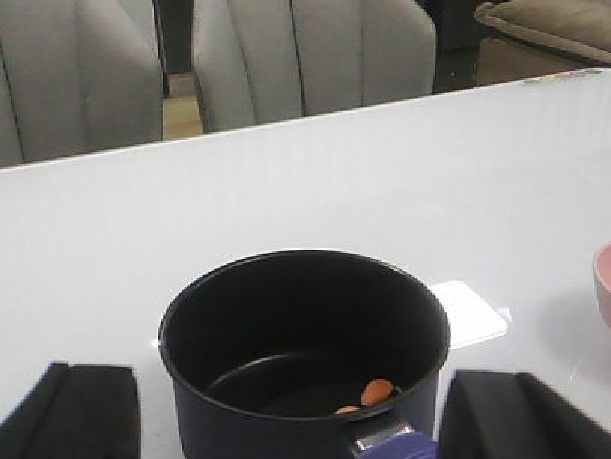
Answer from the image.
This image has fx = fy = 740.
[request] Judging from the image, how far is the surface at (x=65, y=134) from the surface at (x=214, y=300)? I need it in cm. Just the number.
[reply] 84.7
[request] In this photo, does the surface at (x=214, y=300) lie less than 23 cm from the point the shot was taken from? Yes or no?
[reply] No.
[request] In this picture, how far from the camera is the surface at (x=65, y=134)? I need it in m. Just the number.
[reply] 1.229
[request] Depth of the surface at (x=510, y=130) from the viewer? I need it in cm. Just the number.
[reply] 92.6
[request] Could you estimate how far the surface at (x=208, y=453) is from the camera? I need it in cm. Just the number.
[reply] 40.4
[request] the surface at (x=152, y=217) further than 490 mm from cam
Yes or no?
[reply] Yes.
